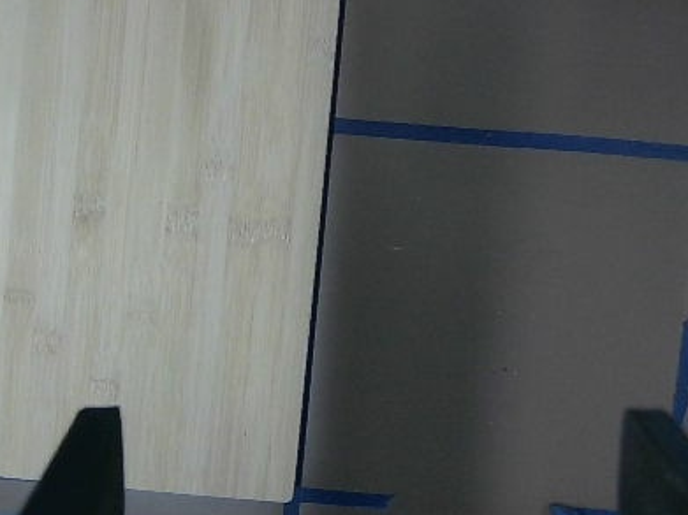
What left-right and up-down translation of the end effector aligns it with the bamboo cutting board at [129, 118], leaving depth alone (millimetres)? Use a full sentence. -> The horizontal and vertical correction to target the bamboo cutting board is 120 mm to the left and 34 mm up.
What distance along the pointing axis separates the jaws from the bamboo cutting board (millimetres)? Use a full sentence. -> Only counting the approach direction, the bamboo cutting board is forward of the fingertip plane by 344 mm.
